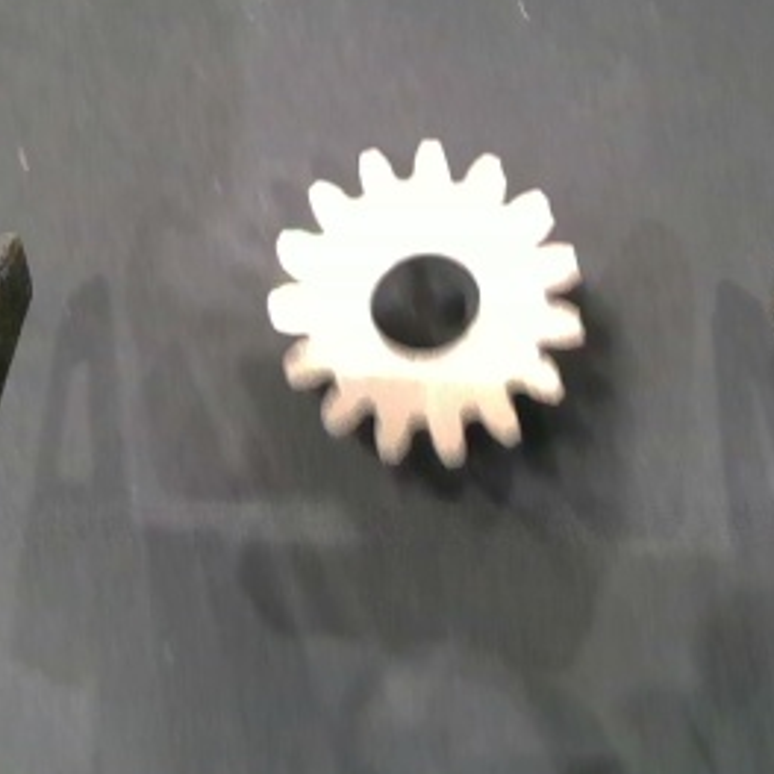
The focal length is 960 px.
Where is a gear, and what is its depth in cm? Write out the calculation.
Location: (434, 384)
Endpoints: (425, 142), (425, 428)
Size in pixels = 428 − 142 = 286 px
Physical size ≈ 3.9 cm
Distance = focal length × physical size ÷ size in pixels = 960 × 3.9 ÷ 286 = 13.1 cm
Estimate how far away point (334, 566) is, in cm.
15.3
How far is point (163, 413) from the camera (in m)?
0.155
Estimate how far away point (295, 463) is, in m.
0.154
